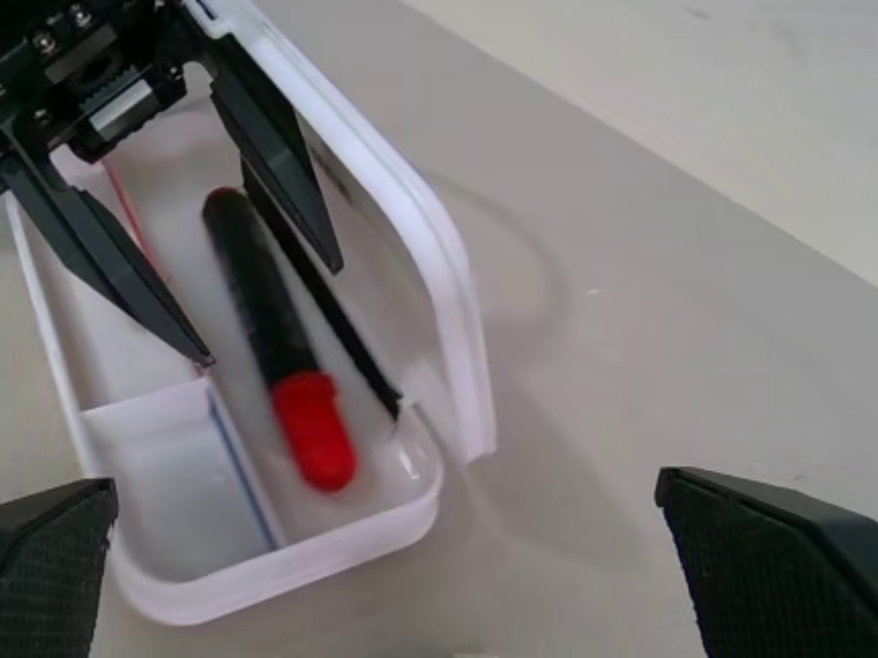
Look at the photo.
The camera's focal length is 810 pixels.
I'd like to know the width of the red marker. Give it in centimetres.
1.6 centimetres
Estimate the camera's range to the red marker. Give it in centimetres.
22.5 centimetres
